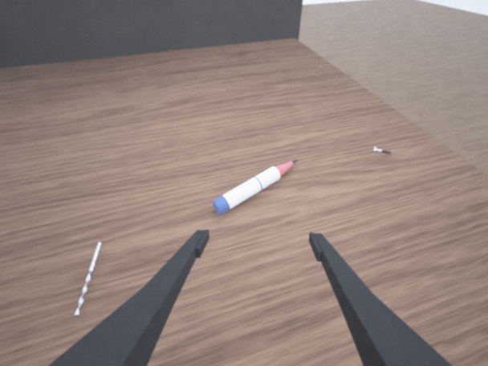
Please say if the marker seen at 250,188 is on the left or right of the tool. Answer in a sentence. Horizontally, the marker seen at 250,188 is offset from the gripper to the left.
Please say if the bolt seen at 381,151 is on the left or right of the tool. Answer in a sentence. Horizontally, the bolt seen at 381,151 is offset from the gripper to the right.
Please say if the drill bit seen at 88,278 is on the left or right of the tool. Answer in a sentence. Horizontally, the drill bit seen at 88,278 is offset from the gripper to the left.
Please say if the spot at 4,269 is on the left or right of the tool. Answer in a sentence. Horizontally, the spot at 4,269 is offset from the gripper to the left.
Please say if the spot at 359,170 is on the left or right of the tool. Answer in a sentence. Horizontally, the spot at 359,170 is offset from the gripper to the right.
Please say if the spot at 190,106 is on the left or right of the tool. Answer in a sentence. Horizontally, the spot at 190,106 is offset from the gripper to the left.
